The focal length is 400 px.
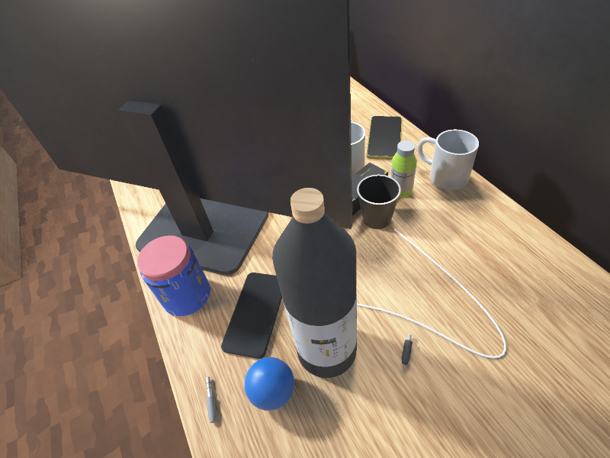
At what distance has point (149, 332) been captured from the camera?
140.6 centimetres

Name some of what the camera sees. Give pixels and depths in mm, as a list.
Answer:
- bottle (404, 167): 724 mm
- monitor (191, 106): 541 mm
- jar (174, 275): 579 mm
- plug (210, 401): 551 mm

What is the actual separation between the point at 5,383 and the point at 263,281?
1208 millimetres

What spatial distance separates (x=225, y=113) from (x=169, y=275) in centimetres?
23.9

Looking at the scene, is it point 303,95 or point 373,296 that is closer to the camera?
point 303,95

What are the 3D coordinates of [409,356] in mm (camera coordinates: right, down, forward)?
(146, 179, 566)

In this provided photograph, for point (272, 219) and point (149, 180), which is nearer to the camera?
point (149, 180)

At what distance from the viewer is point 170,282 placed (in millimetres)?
582

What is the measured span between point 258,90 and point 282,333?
1.160 ft

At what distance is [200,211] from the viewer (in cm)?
70.3

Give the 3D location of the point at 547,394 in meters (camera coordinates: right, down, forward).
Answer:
(0.316, 0.215, 0.525)

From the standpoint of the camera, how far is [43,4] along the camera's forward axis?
0.498 metres

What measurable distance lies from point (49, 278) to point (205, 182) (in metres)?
1.311

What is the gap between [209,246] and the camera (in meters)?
0.734

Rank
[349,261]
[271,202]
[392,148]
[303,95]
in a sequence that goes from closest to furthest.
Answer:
1. [349,261]
2. [303,95]
3. [271,202]
4. [392,148]

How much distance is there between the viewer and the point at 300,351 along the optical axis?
21.01 inches

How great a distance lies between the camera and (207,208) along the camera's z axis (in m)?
0.800

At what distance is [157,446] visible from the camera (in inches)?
45.64
